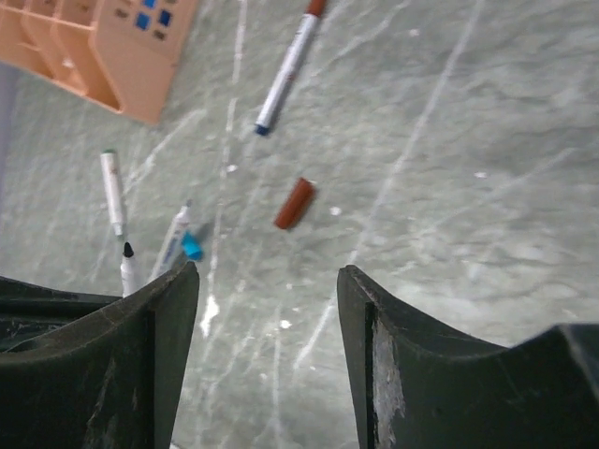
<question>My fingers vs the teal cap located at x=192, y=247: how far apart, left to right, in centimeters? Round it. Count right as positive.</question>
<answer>-8</answer>
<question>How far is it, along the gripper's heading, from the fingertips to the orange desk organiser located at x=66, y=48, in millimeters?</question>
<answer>315</answer>
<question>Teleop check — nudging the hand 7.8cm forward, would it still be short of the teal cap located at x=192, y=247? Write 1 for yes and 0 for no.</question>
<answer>1</answer>
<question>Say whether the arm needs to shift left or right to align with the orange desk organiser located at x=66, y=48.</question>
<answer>left</answer>
